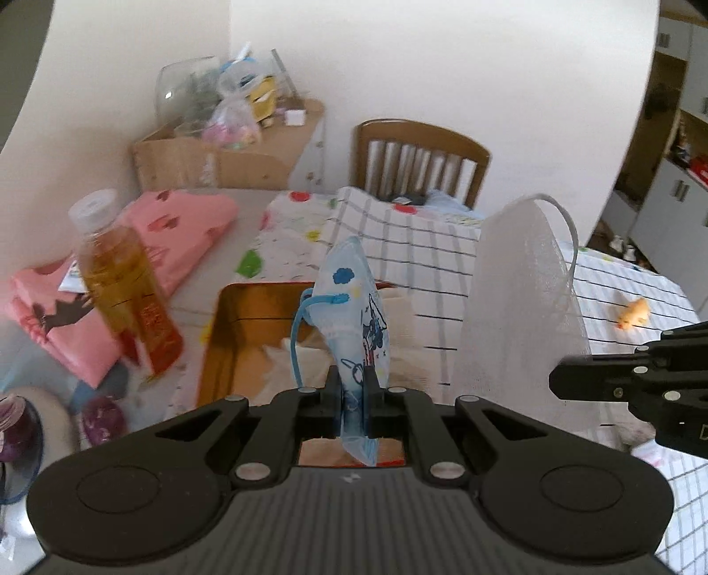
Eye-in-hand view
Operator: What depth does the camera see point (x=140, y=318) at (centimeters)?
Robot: 24.7cm, roughly.
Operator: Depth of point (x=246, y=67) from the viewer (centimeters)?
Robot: 44.2cm.
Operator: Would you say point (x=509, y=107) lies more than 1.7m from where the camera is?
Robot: No.
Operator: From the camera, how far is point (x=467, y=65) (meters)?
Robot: 0.875m from the camera.
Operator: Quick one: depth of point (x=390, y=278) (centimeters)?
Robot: The camera is 43.6cm from point (x=390, y=278).
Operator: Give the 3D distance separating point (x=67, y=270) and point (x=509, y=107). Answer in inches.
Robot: ~52.0in
